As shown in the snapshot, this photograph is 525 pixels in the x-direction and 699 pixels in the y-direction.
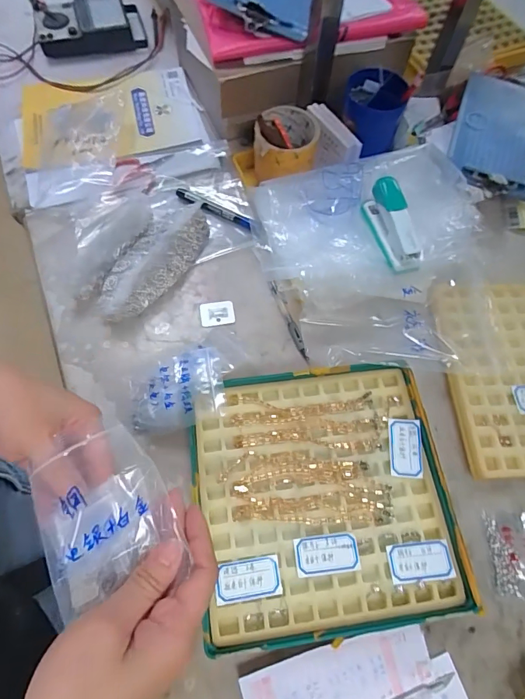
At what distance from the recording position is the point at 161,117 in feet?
2.351

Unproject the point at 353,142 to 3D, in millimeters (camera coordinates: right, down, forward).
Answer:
(125, -286, 571)

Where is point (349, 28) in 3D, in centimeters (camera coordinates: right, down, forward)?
(11.9, -43.8, 56.2)

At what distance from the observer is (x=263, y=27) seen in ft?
1.852

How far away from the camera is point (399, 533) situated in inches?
17.28

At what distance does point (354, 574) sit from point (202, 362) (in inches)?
11.11

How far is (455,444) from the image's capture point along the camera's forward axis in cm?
49.3

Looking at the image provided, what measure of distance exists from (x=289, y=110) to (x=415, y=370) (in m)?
0.388

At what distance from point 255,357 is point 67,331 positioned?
249mm

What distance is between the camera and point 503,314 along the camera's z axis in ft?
1.824

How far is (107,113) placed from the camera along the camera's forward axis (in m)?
0.690

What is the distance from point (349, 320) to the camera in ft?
1.795

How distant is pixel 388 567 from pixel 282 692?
0.504ft

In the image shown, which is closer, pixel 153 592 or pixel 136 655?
pixel 136 655

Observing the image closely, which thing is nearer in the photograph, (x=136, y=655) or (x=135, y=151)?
(x=136, y=655)

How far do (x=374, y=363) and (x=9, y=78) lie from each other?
2.692 ft

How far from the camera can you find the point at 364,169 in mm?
570

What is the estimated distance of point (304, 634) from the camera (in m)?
0.398

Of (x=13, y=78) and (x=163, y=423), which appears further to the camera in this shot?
(x=13, y=78)

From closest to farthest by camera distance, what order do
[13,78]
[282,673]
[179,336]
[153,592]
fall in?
1. [153,592]
2. [282,673]
3. [179,336]
4. [13,78]

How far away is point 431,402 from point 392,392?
0.170 ft

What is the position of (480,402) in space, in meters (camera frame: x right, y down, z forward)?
(0.265, 0.064, 0.503)

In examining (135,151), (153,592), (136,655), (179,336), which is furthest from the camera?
(135,151)
